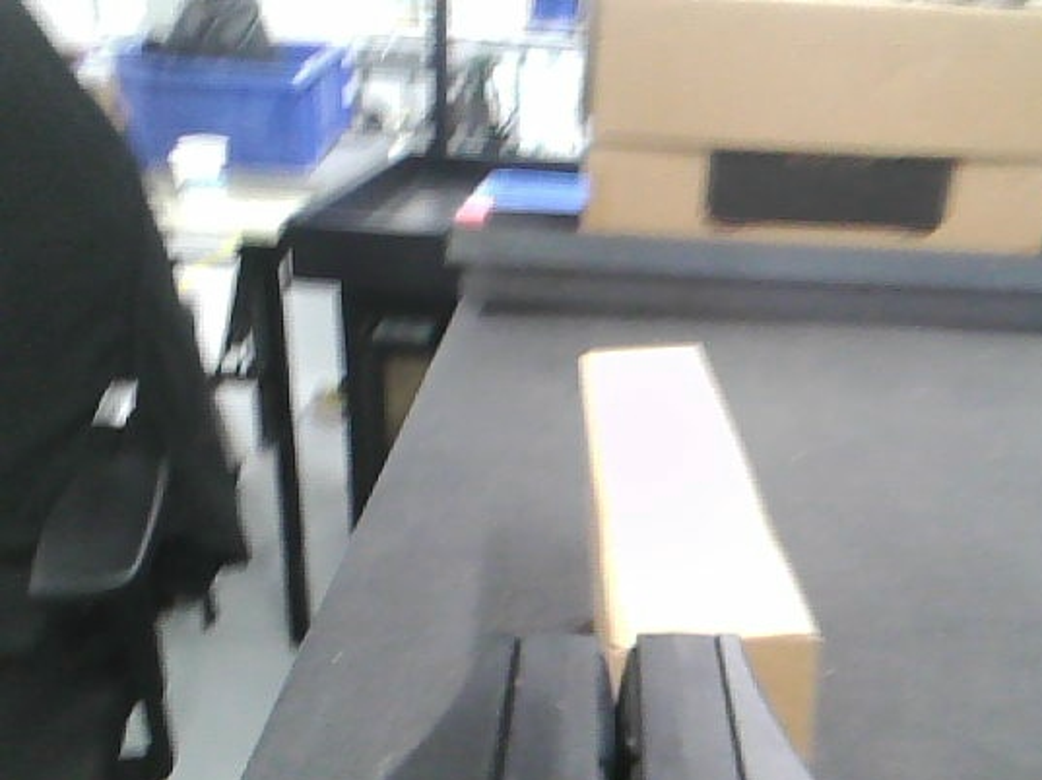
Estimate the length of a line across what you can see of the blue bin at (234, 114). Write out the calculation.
True size ≈ 16.3 cm
Edge pixels: (234, 61), (234, 163)
Size in the image = 163 - 61 = 102 px
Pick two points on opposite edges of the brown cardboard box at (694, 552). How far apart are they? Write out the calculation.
True size ≈ 5.8 cm
Edge pixels: (596, 559), (780, 547)
Size in the image = √((780 - 596)² + (559 - 547)²) = 184 px
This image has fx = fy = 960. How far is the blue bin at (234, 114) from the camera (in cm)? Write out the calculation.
Distance = focal length × true size / size in the image = 960 × 16.3 / 102 = 153.4 cm
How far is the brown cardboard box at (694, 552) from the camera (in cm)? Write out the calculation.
Distance = focal length × true size / size in the image = 960 × 5.8 / 184 = 30.3 cm
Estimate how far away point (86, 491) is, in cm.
83.8
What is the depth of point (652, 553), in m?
0.29
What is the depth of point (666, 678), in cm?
9.7
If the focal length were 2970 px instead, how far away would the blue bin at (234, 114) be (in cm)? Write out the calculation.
Distance = focal length × true size / size in the image = 2970 × 16.3 / 102 = 474.6 cm
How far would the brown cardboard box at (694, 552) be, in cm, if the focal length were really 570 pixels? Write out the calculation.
Distance = focal length × true size / size in the image = 570 × 5.8 / 184 = 18.0 cm
